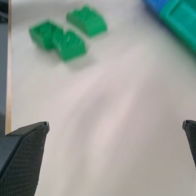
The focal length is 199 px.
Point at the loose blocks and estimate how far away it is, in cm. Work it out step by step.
Pixel: (86, 21)
Edge pixels: (73, 10), (103, 31)
Size in the image = √((103 − 73)² + (31 − 10)²) = 37 px
Real size ≈ 5.2 cm
Depth = focal length × real size ÷ size in the image = 199 × 5.2 ÷ 37 = 28.0 cm
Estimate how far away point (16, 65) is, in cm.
23.3
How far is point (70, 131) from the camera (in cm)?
17.6
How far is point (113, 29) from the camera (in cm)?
28.1
